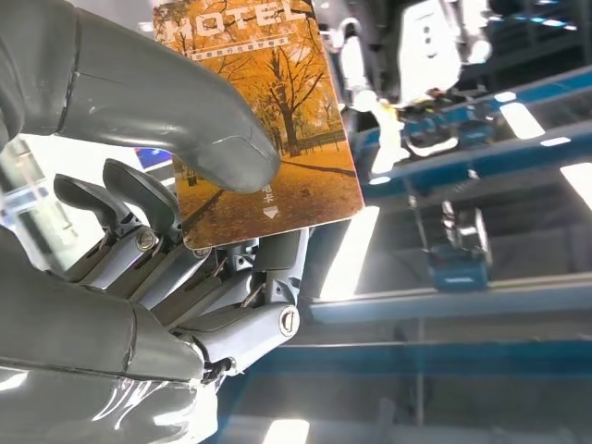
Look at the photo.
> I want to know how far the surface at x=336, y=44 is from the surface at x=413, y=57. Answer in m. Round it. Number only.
0.3
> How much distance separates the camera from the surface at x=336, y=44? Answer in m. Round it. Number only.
1.7
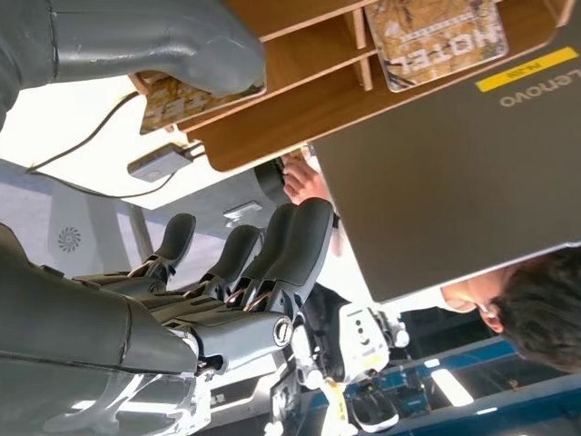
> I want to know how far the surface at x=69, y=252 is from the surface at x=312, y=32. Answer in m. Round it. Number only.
1.4
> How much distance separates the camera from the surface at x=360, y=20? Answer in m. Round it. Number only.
0.2
